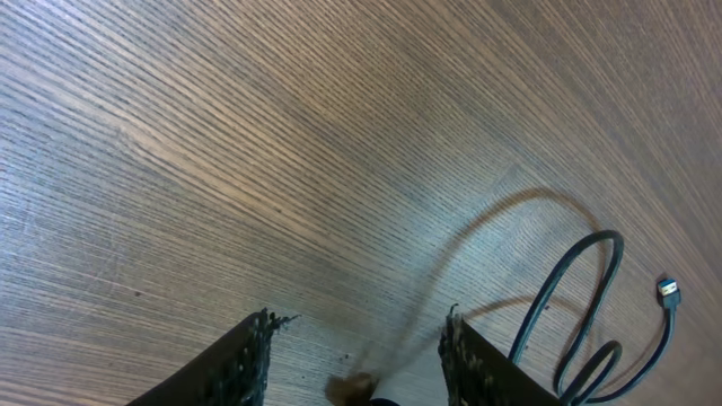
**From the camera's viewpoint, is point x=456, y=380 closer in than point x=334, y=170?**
Yes.

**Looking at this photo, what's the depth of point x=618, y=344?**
Approx. 0.322 metres.

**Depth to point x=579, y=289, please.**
Approx. 0.270 metres.

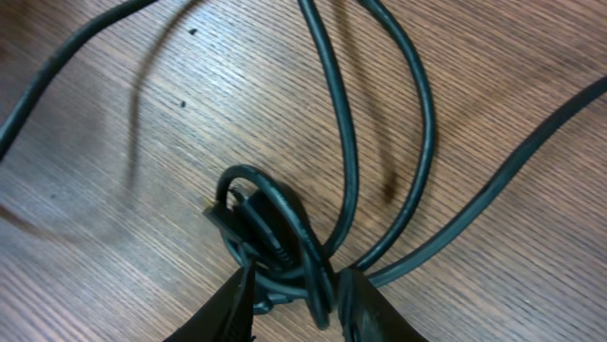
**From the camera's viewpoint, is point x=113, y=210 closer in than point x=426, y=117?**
No.

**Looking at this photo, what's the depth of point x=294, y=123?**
Approx. 0.149 metres.

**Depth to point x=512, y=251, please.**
Approx. 0.133 metres.

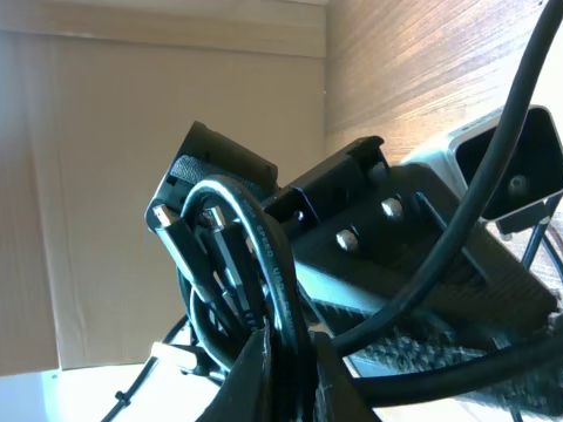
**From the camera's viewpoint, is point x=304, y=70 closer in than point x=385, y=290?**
No.

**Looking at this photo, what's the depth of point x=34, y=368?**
Approx. 0.836 metres.

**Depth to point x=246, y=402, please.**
Approx. 0.060 metres.

